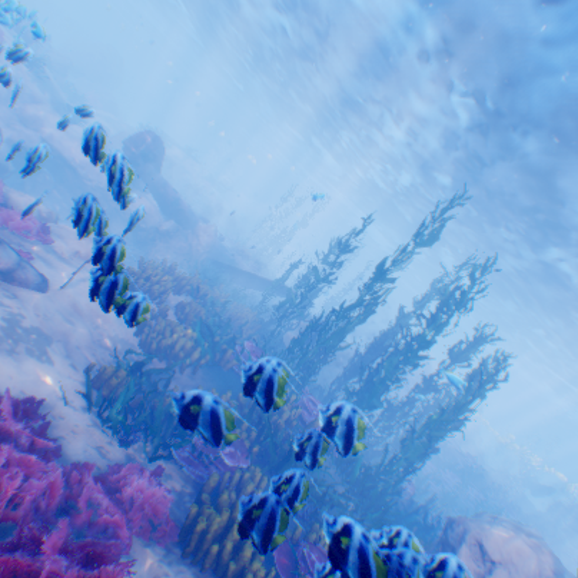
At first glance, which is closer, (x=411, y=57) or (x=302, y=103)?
(x=411, y=57)

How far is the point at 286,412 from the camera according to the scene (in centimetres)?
1122

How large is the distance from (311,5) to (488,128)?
9.94m

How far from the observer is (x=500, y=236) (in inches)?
1026

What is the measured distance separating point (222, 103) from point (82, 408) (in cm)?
7666

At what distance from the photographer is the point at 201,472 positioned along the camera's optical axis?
864 cm

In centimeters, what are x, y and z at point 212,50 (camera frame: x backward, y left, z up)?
(-4607, 785, 2462)

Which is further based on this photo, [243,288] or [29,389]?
[243,288]

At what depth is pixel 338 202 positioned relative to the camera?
66.2 m

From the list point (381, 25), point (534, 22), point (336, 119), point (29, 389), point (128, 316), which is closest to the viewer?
point (128, 316)

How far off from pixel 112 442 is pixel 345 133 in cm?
2988

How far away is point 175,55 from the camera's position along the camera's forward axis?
71.9 metres

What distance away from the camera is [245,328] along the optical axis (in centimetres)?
1628

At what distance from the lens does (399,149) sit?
27.0 meters

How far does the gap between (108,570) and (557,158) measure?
17.0m

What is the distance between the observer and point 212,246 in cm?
2246

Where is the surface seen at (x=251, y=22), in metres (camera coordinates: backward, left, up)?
(-28.80, 2.44, 17.33)

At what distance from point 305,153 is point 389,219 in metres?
14.1

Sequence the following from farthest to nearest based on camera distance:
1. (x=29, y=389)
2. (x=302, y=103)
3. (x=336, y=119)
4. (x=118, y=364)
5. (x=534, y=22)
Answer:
(x=302, y=103) → (x=336, y=119) → (x=534, y=22) → (x=118, y=364) → (x=29, y=389)

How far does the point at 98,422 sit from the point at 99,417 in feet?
0.34

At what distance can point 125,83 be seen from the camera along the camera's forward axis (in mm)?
58233

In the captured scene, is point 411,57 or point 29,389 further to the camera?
point 411,57

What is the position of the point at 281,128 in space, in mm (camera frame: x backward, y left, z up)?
(-52179, 880, 18796)
